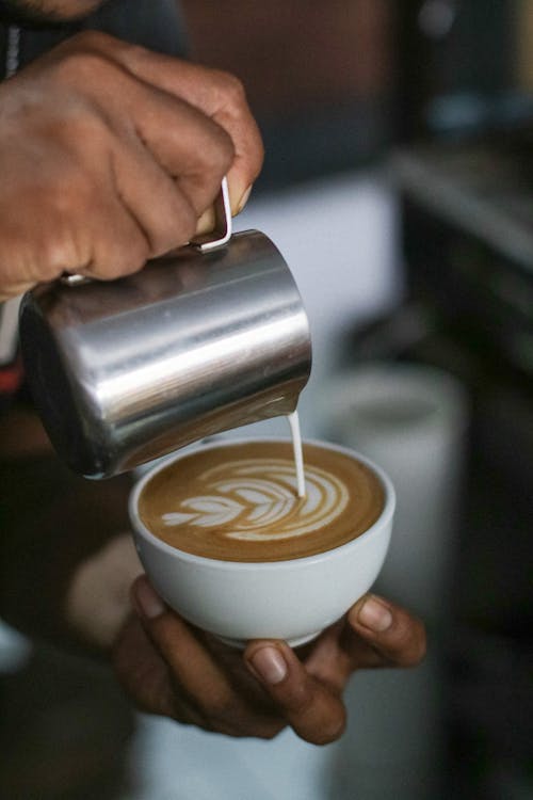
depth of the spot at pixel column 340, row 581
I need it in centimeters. I'd say 55.0 cm.
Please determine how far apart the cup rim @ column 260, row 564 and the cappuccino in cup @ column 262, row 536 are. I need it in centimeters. Looks like 3.5 cm.
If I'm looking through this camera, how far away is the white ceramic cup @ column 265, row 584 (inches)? About 21.1 in.
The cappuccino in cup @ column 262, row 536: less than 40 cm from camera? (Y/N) N
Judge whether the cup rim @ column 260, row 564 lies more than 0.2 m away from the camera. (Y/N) Y
